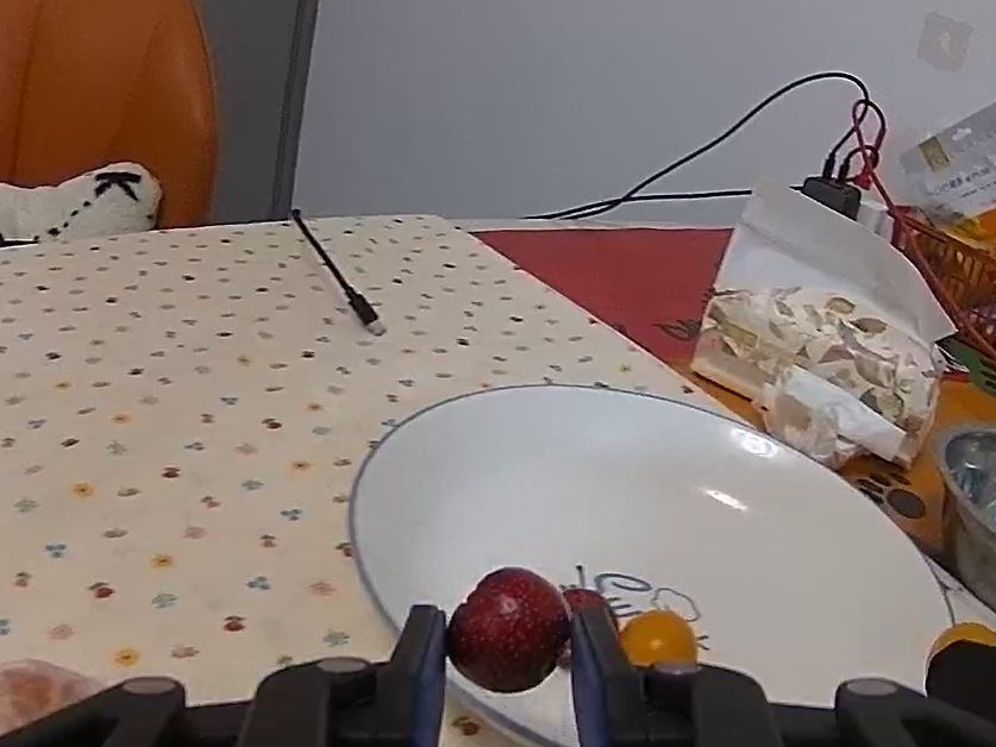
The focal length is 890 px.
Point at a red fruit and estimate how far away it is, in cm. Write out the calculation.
Position in the image: (511, 629)
Edges: (482, 685), (537, 574)
Span in the image = sqrt((537 - 482)^2 + (685 - 574)^2) = 124 px
Actual span: about 2.1 cm
Depth = focal length * actual span / span in the image = 890 * 2.1 / 124 = 15.1 cm
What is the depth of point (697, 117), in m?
1.036
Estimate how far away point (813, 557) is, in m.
0.326
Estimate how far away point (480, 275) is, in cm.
57.2
